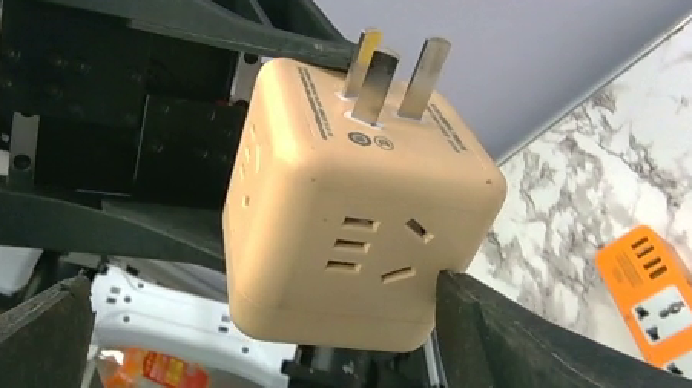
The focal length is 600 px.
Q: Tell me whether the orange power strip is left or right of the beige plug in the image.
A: right
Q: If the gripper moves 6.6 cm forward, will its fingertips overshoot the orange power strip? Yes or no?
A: No
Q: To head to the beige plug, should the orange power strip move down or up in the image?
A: up
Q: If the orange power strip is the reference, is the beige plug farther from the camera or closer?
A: closer
